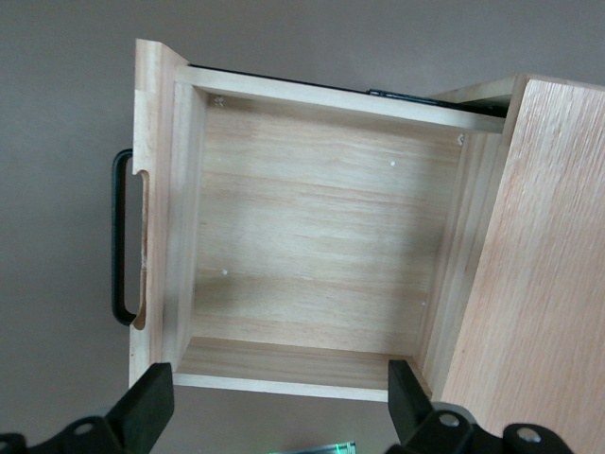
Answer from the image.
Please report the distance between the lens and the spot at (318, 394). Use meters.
Depth: 0.359 meters.
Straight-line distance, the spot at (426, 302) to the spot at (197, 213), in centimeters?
My estimate is 27.2 centimeters.
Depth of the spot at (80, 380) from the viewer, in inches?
I'd estimate 25.7 inches.
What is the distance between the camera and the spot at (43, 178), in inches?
Depth: 22.0 inches.
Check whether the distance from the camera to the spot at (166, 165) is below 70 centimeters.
Yes
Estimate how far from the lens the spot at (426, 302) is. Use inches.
Depth: 16.6 inches.
